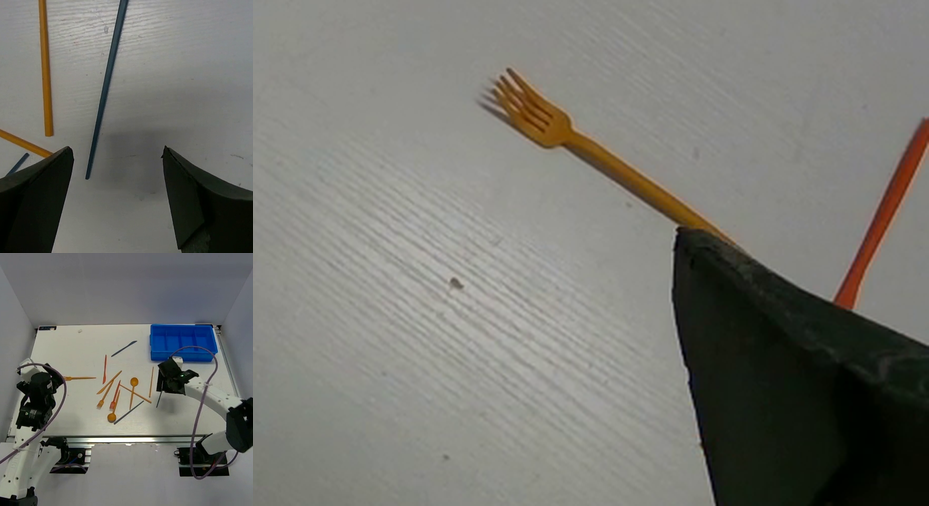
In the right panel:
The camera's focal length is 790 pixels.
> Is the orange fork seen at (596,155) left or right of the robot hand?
Right
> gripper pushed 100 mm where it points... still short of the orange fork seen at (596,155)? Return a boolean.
True
